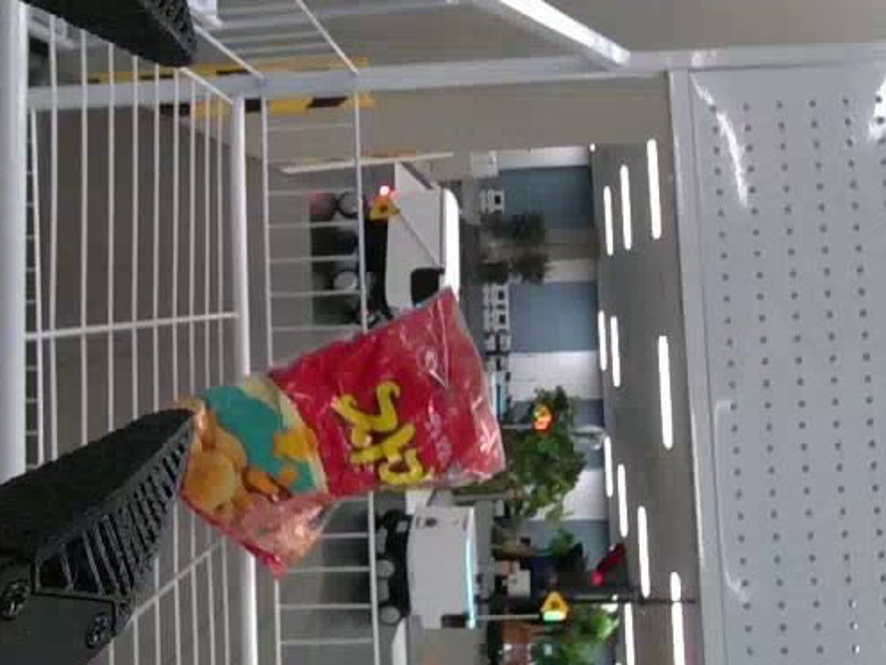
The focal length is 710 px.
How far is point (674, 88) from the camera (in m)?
0.54
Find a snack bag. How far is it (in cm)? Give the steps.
Location: (384, 408)
Opposite edges: (191, 503), (483, 380)
Size in pixels = √((483 - 191)² + (503 - 380)²) = 317 px
True size ≈ 19.5 cm
Depth = focal length · true size / size in pixels = 710 · 19.5 / 317 = 43.7 cm
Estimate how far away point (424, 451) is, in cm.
43.7
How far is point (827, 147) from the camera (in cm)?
52.7
